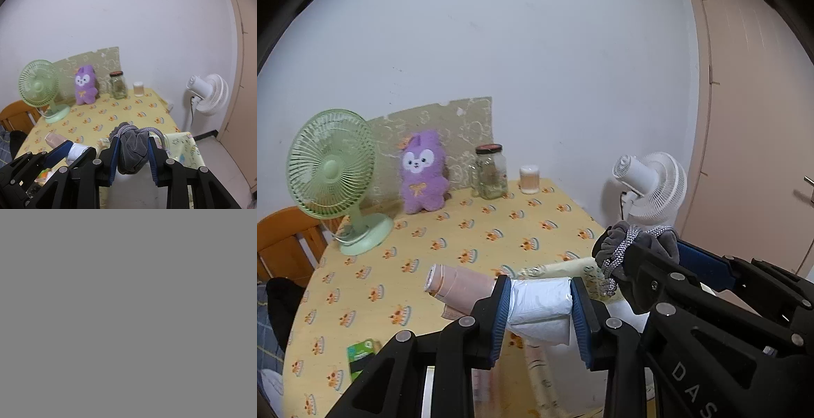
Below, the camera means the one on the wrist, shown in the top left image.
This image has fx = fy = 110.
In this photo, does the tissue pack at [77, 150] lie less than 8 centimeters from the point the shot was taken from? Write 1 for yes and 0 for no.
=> 0
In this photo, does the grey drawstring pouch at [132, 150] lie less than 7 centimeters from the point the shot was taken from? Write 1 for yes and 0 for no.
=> 0
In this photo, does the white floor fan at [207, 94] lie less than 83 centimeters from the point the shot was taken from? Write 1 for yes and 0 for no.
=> 1
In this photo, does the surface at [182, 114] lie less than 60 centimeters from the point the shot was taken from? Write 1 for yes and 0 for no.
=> 0
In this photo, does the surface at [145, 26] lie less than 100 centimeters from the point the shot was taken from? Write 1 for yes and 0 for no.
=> 1
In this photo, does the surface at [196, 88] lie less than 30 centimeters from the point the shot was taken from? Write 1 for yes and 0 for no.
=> 0
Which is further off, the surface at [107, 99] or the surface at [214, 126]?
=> the surface at [214, 126]
